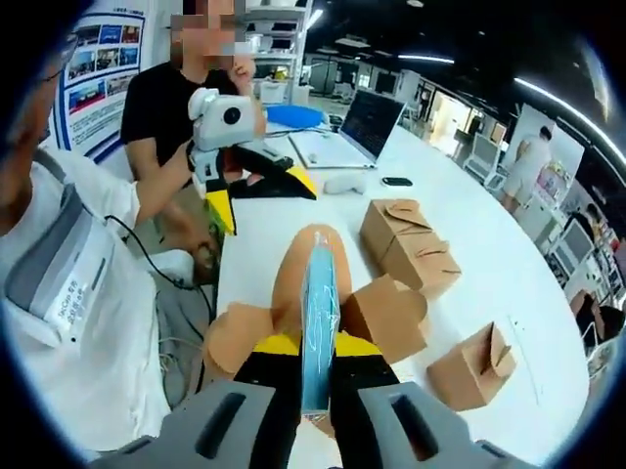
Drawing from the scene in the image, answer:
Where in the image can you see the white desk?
(509, 292)

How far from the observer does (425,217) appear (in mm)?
510

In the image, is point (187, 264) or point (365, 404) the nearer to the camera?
point (365, 404)

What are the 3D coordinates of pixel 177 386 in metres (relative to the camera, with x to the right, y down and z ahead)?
(-0.238, 0.258, 0.218)

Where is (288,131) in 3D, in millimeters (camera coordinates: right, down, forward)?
(-135, -490, 874)

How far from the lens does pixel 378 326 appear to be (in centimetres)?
19.0

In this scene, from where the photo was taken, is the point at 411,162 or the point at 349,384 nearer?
the point at 349,384

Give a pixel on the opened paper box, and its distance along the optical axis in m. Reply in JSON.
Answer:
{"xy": [377, 316], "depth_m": 0.198}

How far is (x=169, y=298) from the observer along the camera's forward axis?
0.350m

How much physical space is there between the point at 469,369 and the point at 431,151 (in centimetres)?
125.9

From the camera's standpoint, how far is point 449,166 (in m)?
0.930

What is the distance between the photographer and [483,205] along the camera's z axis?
0.662m

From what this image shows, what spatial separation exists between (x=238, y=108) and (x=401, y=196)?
502 mm

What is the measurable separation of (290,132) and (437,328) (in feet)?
3.028

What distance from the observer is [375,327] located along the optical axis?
19.1cm

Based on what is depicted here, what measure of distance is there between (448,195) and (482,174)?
2085mm

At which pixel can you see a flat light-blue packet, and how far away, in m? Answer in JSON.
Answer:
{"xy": [318, 322], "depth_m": 0.082}

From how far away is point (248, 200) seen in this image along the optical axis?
0.459 m

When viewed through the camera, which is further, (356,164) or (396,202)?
(356,164)

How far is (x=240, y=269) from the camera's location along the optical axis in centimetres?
32.5
